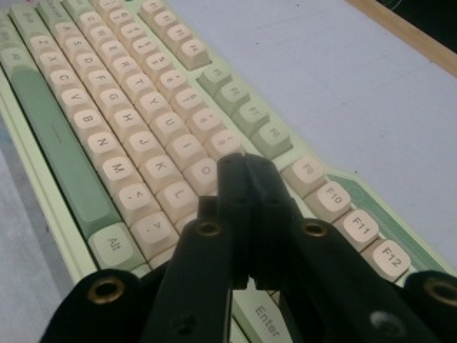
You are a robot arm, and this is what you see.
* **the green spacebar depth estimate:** 15 centimeters.
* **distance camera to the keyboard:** 18 centimeters.
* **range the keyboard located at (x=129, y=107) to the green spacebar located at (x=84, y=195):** 6 centimeters.
